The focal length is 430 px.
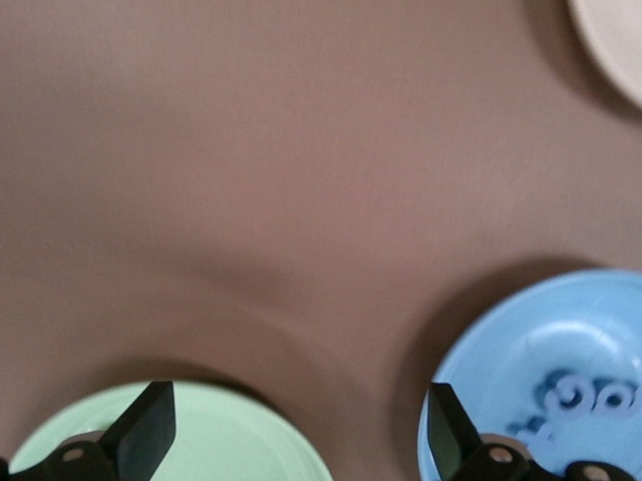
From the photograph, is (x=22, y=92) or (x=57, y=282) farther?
(x=57, y=282)

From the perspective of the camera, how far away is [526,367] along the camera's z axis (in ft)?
0.859

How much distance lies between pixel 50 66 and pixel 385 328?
23.3cm

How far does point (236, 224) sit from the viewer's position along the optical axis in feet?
0.805

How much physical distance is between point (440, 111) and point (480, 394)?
0.172 m

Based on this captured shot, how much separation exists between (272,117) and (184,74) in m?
0.051

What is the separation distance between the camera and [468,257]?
0.840 ft

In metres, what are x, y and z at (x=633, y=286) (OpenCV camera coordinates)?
(0.177, 0.026, 0.239)

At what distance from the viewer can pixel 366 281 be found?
0.839 ft

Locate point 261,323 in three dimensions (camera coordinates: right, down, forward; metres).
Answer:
(-0.035, 0.049, 0.257)

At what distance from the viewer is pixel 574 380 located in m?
0.256

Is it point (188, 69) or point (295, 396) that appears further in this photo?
point (295, 396)

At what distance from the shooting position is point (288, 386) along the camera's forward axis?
0.873ft

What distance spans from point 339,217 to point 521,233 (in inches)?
4.31

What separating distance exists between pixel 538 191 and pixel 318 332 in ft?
0.505

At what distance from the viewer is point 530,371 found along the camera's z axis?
26.2 cm

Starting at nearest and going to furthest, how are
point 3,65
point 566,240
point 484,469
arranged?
point 484,469 → point 3,65 → point 566,240

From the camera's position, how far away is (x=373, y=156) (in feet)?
0.794

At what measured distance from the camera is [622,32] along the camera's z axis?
0.223m

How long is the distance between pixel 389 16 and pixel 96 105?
0.162 m

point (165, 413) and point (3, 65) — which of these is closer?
point (165, 413)

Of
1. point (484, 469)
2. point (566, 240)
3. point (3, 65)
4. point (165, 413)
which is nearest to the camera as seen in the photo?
point (484, 469)

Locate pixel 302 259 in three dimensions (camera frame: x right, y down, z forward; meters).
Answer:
(-0.011, 0.011, 0.251)
